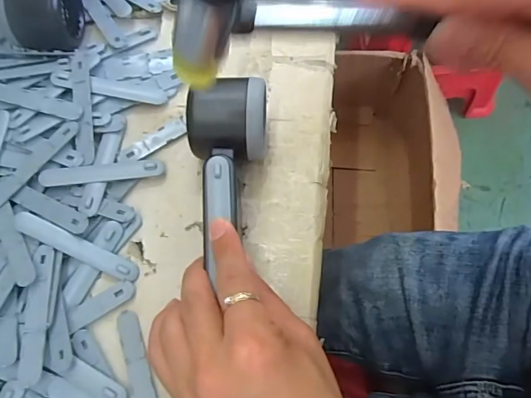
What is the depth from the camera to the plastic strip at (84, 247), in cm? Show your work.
Edges: (14, 218), (138, 276)
Real size across the line of sight ~ 10.0 cm
Size in pixels = sqrt((138 - 14)**2 + (276 - 218)**2) = 137 px
Focal length ~ 410 px
Depth = focal length * real size / size in pixels = 410 * 10.0 / 137 = 29.9 cm
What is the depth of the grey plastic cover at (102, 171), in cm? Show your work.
Edges: (38, 179), (165, 166)
Real size across the line of sight ~ 10.0 cm
Size in pixels = sqrt((165 - 38)**2 + (179 - 166)**2) = 128 px
Depth = focal length * real size / size in pixels = 410 * 10.0 / 128 = 32.0 cm
